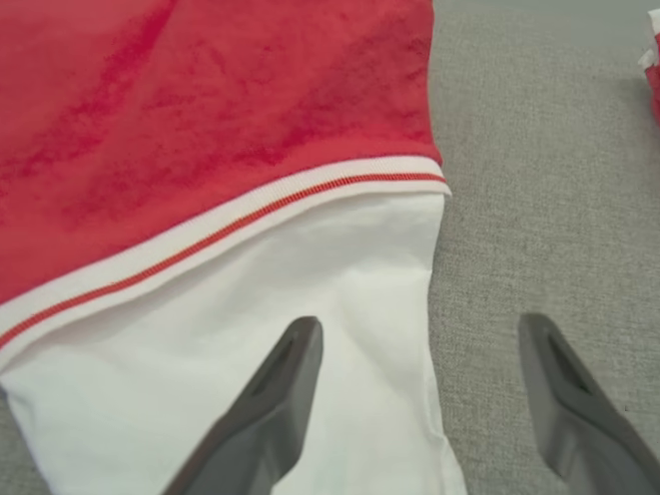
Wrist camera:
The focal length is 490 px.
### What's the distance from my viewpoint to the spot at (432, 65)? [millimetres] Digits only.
266

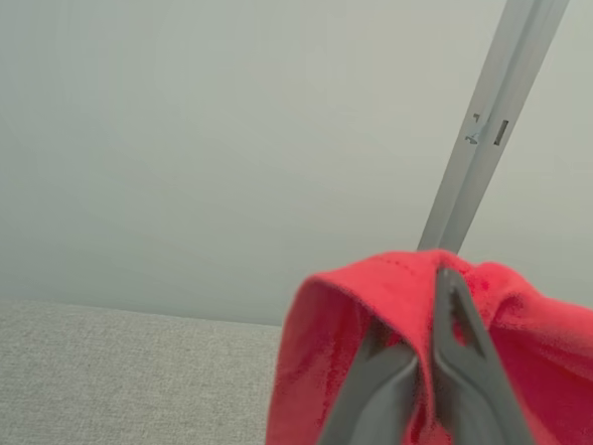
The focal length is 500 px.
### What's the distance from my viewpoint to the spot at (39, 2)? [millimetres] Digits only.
441

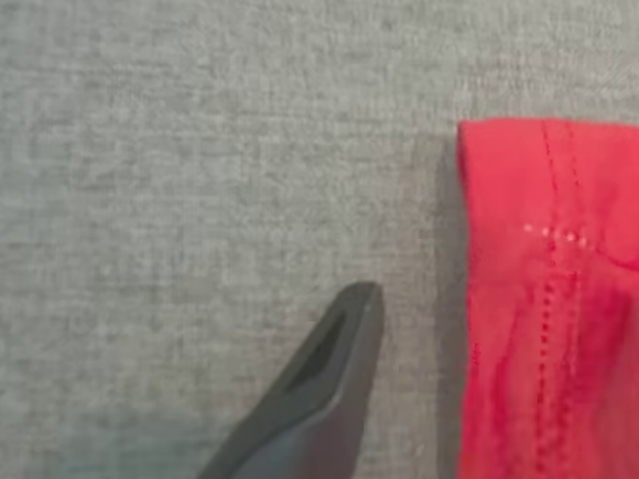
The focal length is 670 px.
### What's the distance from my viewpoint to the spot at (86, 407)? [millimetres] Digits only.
98

